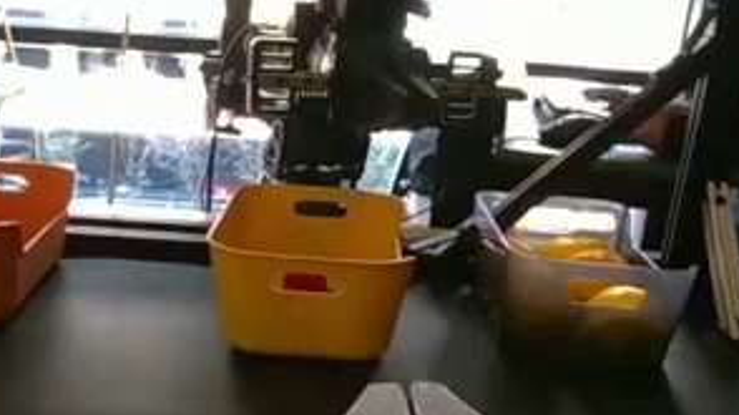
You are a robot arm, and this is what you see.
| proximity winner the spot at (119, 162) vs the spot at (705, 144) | spot at (705, 144) |
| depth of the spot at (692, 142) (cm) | 74.7 |
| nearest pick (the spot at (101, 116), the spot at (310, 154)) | spot at (310, 154) |
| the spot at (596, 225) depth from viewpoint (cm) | 76.2 |
